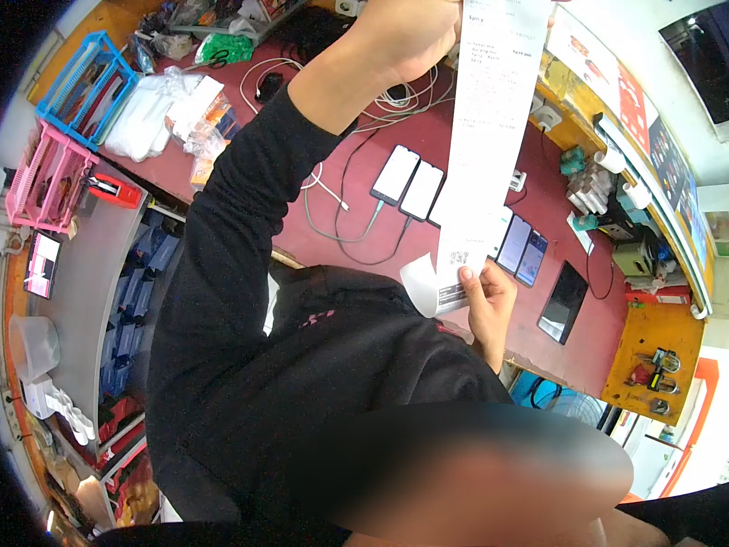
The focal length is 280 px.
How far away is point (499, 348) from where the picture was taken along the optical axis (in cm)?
31.5

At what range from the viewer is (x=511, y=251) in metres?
0.728

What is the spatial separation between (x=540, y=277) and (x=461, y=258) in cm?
63.3

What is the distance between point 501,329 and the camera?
1.000 ft

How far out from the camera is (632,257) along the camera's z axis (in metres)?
0.711

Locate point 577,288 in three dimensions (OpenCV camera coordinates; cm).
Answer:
(74.5, 4.7, 77.7)

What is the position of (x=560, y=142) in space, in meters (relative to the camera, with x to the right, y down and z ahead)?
(0.690, -0.490, 0.752)

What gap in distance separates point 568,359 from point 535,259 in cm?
40.8

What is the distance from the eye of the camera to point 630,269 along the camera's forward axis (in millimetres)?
744

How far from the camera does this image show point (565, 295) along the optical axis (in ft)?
2.541

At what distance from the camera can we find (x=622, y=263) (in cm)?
76.8

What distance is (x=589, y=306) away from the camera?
781mm

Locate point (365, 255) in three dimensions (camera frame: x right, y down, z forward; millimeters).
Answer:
(2, -44, 679)

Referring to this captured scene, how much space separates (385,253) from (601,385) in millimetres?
1057

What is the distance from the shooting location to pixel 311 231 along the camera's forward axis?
0.668 metres

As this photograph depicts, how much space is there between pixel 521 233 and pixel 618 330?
2.284 feet

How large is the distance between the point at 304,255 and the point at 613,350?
1239mm
